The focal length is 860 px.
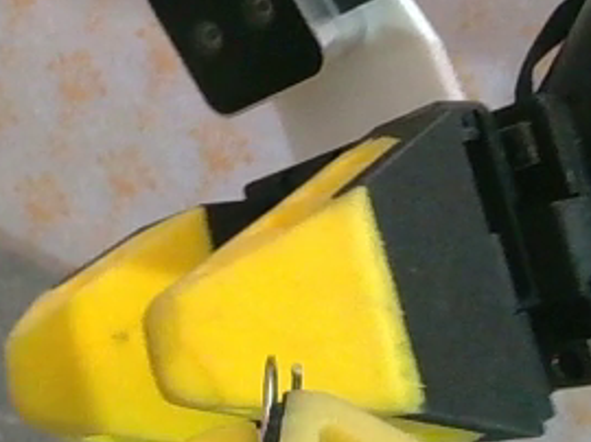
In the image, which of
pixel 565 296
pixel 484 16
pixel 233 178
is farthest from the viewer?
pixel 233 178

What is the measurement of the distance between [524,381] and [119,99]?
0.62m

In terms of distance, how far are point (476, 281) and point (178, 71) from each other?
584 mm

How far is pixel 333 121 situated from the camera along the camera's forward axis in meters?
0.21

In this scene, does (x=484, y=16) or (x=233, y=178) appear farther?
(x=233, y=178)

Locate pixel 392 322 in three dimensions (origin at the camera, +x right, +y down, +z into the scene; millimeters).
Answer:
(15, 15, 134)

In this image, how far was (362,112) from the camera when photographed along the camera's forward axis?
20.7 cm

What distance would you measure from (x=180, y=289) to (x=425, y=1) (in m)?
0.54

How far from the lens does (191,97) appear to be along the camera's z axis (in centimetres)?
71.1

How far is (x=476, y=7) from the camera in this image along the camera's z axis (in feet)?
2.05

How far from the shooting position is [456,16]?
62.9 cm

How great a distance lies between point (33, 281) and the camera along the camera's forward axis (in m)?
0.73

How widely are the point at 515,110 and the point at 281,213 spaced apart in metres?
0.07

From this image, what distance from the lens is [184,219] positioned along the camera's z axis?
0.667 ft

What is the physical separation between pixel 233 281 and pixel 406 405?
1.25 inches

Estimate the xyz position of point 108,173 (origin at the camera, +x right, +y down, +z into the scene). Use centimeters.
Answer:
(-16.6, -4.2, 75.8)

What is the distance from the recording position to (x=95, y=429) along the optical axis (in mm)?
170

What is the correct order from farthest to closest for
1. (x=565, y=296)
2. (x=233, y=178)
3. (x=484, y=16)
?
(x=233, y=178), (x=484, y=16), (x=565, y=296)

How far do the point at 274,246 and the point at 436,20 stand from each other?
535 mm

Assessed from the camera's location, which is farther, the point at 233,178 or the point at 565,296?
the point at 233,178

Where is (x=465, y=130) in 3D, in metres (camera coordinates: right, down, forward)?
(0.033, -0.018, 0.169)

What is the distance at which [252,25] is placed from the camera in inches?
7.92
